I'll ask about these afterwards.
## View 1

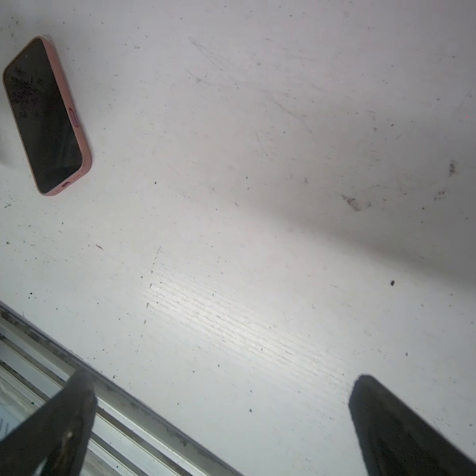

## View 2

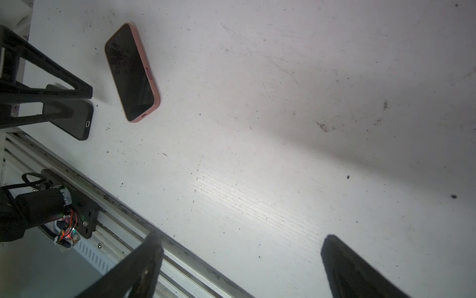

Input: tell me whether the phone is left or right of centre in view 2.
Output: left
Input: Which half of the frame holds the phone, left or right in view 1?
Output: left
